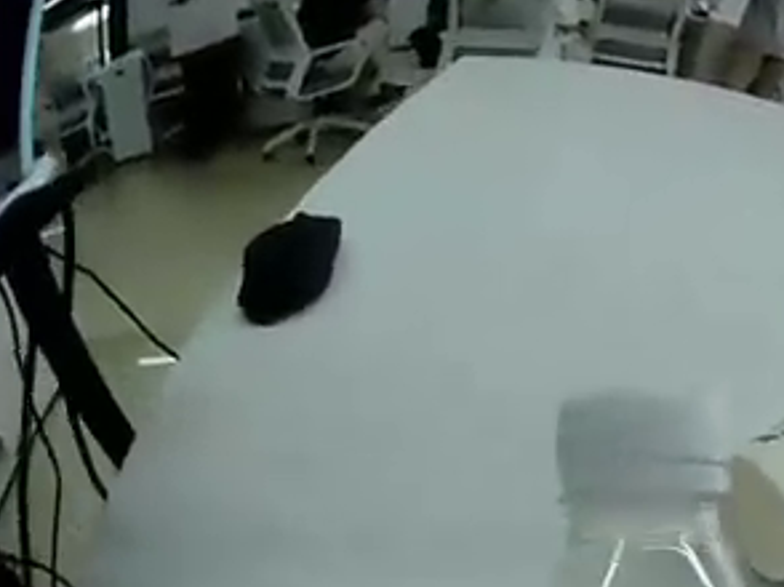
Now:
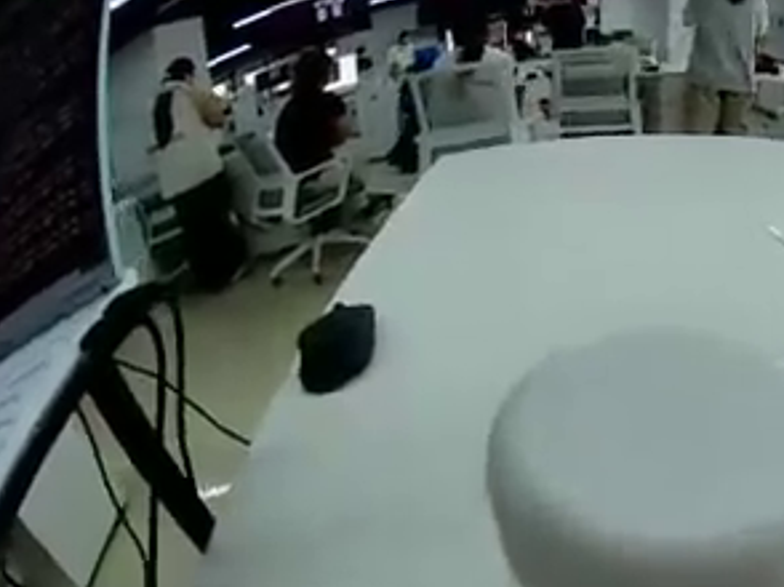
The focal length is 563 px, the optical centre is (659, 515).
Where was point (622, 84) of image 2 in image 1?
[667, 22]
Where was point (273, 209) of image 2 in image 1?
[279, 82]
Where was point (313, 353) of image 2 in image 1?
[258, 273]
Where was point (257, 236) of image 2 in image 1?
[256, 107]
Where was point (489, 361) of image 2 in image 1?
[464, 318]
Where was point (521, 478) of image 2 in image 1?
moved
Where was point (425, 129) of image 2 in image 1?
[453, 26]
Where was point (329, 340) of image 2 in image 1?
[281, 258]
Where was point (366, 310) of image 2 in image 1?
[333, 225]
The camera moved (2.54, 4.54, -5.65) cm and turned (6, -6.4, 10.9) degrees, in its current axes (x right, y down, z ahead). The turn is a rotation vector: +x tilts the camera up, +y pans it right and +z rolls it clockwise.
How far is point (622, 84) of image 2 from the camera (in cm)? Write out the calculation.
Match in image 1: (667, 22)
Lens distortion: too large to triangulate
Depth by eye ~ 237.6 cm
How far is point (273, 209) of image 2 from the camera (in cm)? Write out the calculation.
Match in image 1: (279, 82)
Lens distortion: too large to triangulate
Depth by eye ~ 189.6 cm
